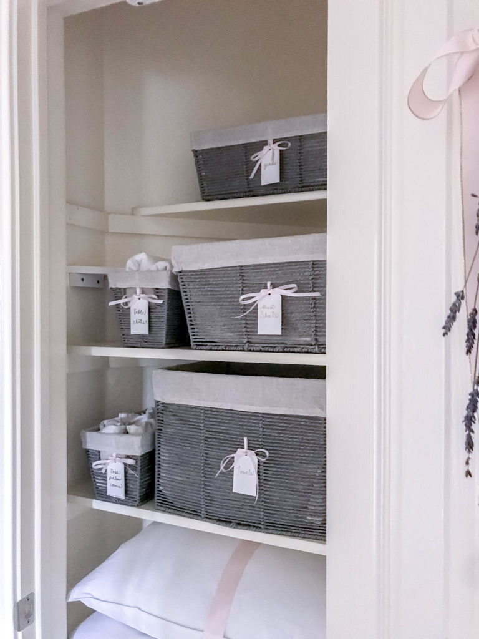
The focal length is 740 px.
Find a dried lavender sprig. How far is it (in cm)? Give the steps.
Location: (453, 312)
Edges: (444, 337), (462, 290)
Span in the image = √((462 - 444)² + (337 - 290)²) = 50 px
True span ≈ 7.6 cm
Distance from the camera = focal length × true span / span in the image = 740 × 7.6 / 50 = 112.5 cm
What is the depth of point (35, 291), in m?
1.483
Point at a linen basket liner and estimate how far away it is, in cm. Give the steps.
Location: (241, 392)
Edges: (153, 382), (325, 399)
Span in the image = √((325 - 153)² + (399 - 382)²) = 173 px
True span ≈ 33.3 cm
Distance from the camera = focal length × true span / span in the image = 740 × 33.3 / 173 = 142.4 cm
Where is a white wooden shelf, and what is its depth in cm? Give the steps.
Location: (152, 514)
Edges: (68, 497), (324, 551)
Span in the image = √((324 - 68)² + (551 - 497)²) = 262 px
True span ≈ 53.2 cm
Distance from the camera = focal length × true span / span in the image = 740 × 53.2 / 262 = 150.3 cm
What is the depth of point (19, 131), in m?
1.443
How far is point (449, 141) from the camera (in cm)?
117.2
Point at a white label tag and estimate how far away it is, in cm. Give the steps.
Location: (245, 473)
Edges: (243, 448), (246, 494)
Span in the image = √((246 - 243)² + (494 - 448)²) = 46 px
True span ≈ 8.8 cm
Distance from the camera = focal length × true span / span in the image = 740 × 8.8 / 46 = 141.6 cm
